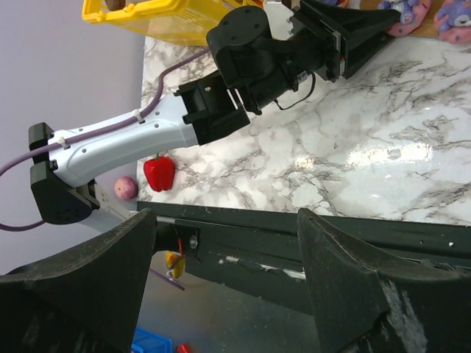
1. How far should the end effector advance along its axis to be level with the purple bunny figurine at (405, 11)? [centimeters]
30
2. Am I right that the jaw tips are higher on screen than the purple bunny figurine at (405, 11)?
no
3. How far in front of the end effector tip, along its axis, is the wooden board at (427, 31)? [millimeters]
289
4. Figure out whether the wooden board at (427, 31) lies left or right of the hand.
right
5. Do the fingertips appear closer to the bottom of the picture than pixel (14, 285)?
no
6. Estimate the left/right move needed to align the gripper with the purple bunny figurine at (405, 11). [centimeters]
21 right
